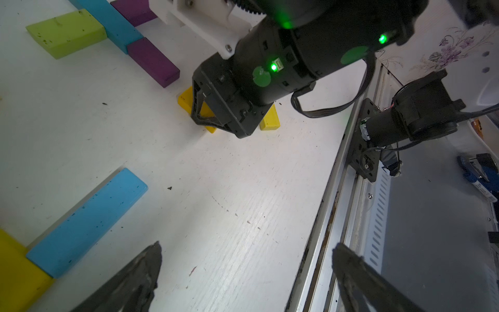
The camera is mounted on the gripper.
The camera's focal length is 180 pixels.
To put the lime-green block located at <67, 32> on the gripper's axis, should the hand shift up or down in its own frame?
Up
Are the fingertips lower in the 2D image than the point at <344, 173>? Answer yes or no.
Yes
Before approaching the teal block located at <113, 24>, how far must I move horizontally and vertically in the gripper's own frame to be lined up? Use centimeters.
16.4 centimeters left and 12.4 centimeters up
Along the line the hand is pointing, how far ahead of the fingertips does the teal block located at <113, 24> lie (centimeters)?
Approximately 19.8 centimeters
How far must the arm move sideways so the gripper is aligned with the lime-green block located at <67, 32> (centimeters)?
19.5 centimeters left
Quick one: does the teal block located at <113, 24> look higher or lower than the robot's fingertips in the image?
Higher
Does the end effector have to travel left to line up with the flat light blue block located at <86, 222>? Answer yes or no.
Yes
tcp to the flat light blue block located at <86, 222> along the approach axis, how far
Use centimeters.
Approximately 4.7 centimeters
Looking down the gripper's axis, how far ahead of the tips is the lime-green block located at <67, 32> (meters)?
Approximately 0.164 meters
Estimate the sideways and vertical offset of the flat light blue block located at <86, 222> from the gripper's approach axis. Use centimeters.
13.7 centimeters left and 2.8 centimeters down
